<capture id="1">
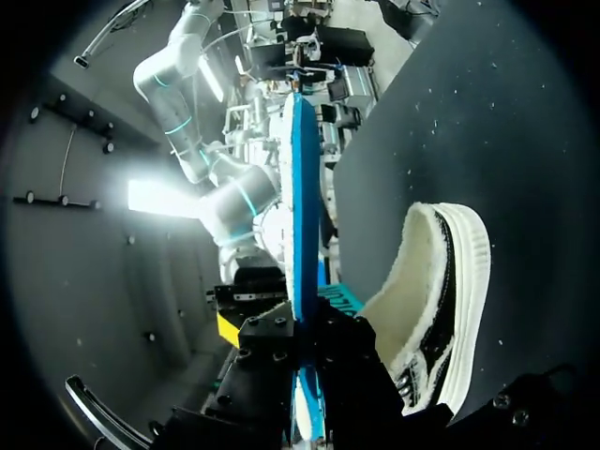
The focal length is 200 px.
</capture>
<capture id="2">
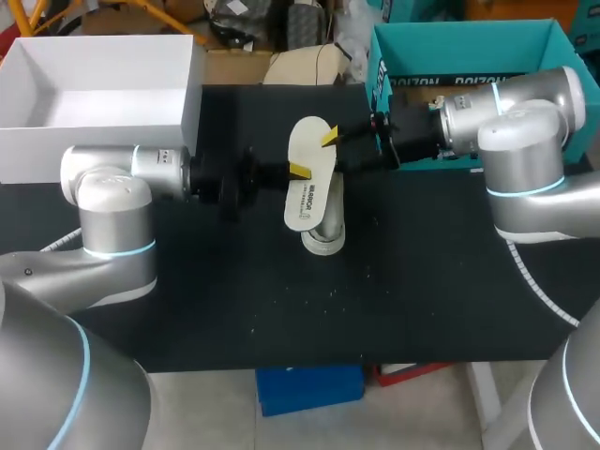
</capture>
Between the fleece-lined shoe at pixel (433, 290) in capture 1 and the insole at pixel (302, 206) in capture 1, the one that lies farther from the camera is the fleece-lined shoe.
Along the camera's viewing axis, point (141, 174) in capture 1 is 2.0 metres out.
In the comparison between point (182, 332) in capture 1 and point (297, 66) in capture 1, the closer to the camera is point (297, 66) in capture 1.
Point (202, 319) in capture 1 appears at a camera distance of 3.6 metres.
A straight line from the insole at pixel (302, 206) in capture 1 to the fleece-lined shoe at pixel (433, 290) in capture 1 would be 0.1 metres long.
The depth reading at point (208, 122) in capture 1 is 3.7 metres.
